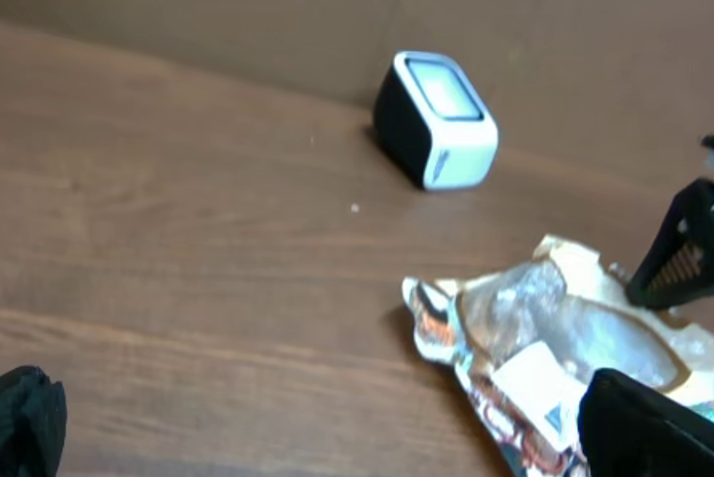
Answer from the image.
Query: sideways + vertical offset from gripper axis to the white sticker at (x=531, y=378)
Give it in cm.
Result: Right 12.6 cm, down 13.5 cm.
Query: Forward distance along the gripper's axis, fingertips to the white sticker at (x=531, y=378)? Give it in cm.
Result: 14.6 cm.
